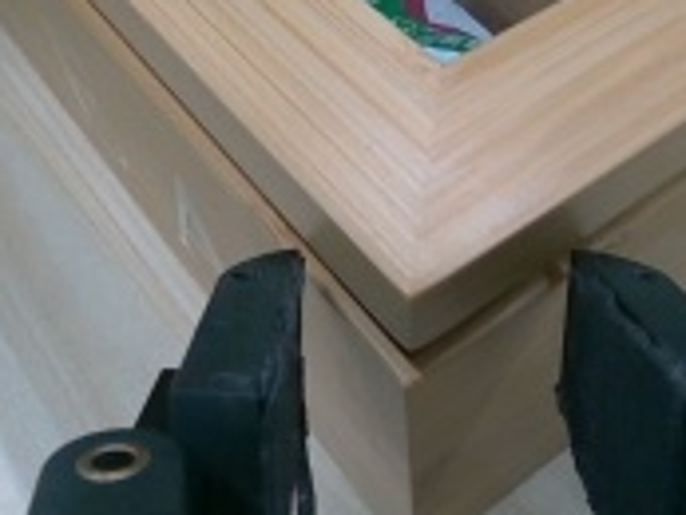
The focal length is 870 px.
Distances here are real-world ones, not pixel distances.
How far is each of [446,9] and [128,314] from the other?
0.320 feet

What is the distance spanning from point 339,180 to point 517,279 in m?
0.024

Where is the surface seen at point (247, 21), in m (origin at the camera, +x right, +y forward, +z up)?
(-0.010, 0.093, 0.025)

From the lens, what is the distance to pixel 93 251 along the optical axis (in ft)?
0.683

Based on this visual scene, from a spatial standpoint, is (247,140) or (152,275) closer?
(247,140)

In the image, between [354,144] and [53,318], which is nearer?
[354,144]

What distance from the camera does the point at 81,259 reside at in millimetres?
207

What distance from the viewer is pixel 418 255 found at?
0.090m

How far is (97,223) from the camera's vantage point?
21.3cm

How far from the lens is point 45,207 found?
0.714ft

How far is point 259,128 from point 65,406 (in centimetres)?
10.8

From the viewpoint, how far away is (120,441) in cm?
6.8

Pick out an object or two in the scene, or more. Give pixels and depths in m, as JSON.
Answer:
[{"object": "tea box", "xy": [414, 124], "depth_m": 0.099}]

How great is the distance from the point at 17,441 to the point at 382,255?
0.399 ft

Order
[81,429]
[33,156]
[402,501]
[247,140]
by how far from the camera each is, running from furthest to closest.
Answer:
[33,156], [81,429], [402,501], [247,140]

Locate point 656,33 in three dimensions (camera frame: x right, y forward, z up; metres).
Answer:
(0.038, 0.105, 0.027)

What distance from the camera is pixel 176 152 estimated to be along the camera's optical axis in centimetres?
12.6

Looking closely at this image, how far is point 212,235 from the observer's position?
146mm
